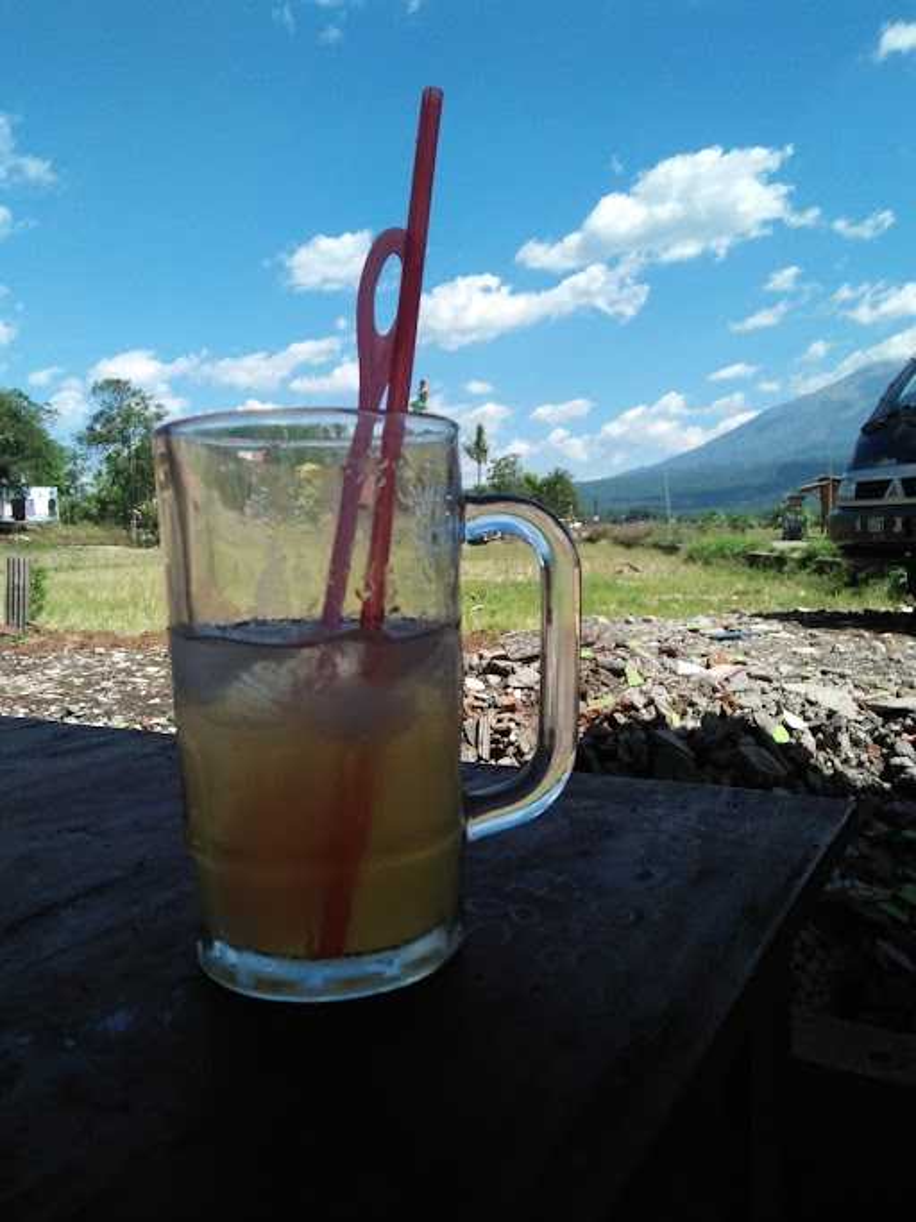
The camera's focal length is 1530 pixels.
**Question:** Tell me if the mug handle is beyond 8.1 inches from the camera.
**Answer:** yep

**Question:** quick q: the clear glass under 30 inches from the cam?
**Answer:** yep

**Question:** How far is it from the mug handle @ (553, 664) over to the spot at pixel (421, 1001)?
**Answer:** 3.4 inches

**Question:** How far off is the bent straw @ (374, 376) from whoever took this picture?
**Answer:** 14.1 inches

